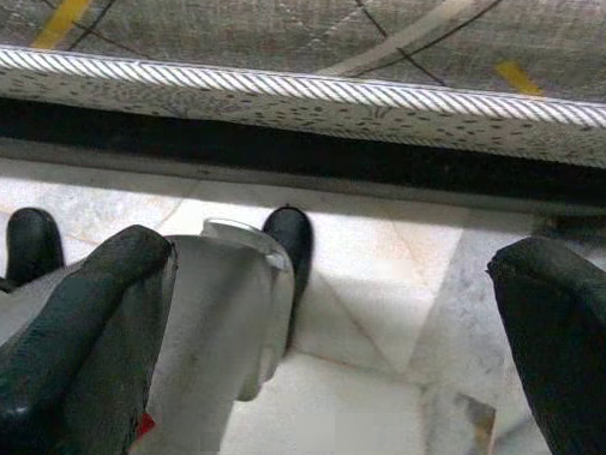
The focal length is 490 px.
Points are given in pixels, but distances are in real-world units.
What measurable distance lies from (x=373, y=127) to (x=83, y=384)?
0.835 ft

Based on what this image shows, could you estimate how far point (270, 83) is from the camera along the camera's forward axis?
247 millimetres

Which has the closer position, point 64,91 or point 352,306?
point 64,91

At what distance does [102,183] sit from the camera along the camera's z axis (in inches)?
25.17

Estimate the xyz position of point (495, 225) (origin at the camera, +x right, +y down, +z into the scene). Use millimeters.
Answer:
(245, -3, 612)

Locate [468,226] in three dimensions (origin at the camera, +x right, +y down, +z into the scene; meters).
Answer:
(0.212, -0.001, 0.615)

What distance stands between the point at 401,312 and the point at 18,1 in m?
0.53

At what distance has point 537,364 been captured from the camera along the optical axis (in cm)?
8.5

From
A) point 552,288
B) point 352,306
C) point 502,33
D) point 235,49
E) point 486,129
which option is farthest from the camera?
point 352,306

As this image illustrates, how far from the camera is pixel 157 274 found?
8.8cm

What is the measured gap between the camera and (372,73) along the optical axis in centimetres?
23.6

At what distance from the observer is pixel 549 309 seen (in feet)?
0.27

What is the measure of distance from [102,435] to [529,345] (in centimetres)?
7.3

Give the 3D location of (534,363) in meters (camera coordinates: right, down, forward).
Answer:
(0.042, 0.025, 0.086)

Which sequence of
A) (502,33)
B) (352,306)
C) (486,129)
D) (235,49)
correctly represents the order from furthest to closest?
(352,306)
(486,129)
(235,49)
(502,33)

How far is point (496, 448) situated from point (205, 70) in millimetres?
610

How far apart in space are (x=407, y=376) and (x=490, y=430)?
5.08 inches

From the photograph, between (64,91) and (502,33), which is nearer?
(502,33)

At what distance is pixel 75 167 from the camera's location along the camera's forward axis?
640 millimetres

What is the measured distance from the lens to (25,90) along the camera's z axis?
311 millimetres

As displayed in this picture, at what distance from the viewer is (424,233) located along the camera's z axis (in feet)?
2.03

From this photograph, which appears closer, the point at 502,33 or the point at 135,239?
the point at 135,239

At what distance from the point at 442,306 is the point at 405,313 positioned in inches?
1.92
